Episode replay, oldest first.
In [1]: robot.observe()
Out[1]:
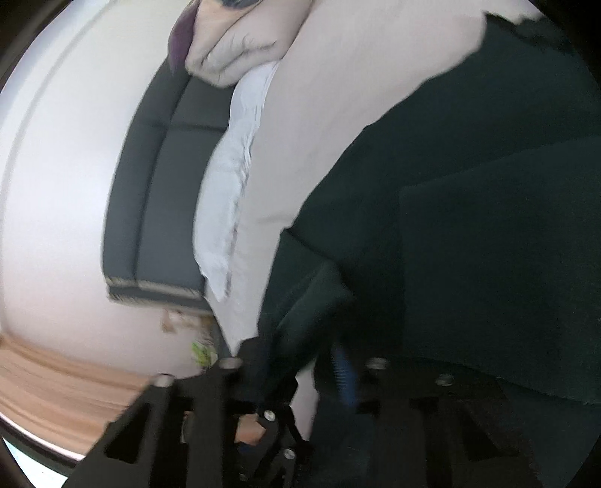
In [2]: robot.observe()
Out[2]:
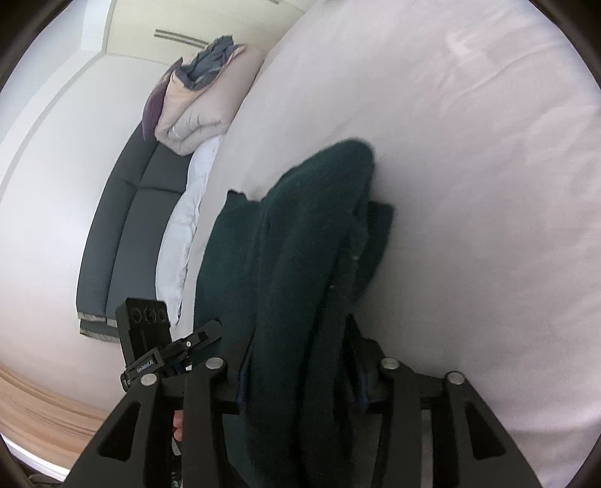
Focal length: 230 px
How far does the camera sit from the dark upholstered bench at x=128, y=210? 1.118m
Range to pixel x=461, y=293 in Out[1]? 0.092m
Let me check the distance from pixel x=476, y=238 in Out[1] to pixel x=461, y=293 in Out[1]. 0.028m
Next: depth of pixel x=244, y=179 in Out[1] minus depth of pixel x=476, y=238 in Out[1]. 0.627m
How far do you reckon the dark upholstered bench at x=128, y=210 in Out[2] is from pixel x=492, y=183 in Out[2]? 1.586m
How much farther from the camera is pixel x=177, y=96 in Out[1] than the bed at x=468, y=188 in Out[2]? 0.806m
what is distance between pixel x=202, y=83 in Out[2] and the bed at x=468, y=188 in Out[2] 1.216m
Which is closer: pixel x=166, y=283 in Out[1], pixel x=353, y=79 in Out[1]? pixel x=353, y=79 in Out[1]
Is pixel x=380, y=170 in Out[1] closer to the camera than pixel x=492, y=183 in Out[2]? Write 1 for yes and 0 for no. 0
